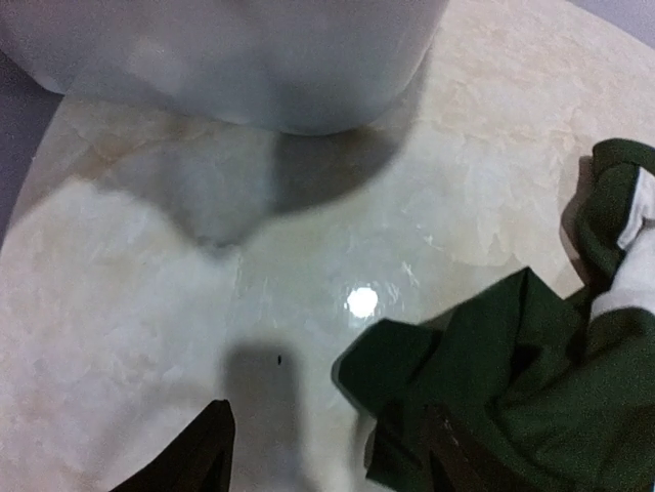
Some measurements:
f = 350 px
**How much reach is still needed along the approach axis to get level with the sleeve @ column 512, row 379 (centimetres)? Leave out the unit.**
2.6

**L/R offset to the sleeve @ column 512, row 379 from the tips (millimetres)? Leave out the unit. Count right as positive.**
78

